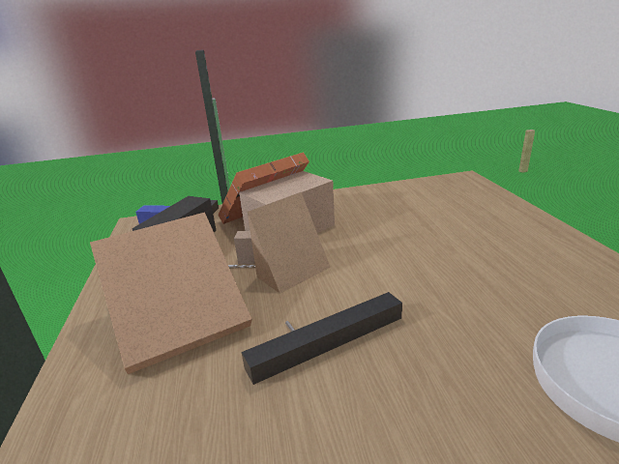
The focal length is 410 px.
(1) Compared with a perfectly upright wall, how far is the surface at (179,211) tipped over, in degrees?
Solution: 89°
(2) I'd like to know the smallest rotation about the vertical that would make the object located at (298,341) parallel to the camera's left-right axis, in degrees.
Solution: 28°
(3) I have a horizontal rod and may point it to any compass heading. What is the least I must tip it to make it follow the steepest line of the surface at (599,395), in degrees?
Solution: 0°
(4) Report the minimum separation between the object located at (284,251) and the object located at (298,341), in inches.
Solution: 4.0 inches
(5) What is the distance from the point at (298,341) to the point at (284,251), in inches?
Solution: 6.4 inches
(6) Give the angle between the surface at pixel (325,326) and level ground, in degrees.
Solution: 0°
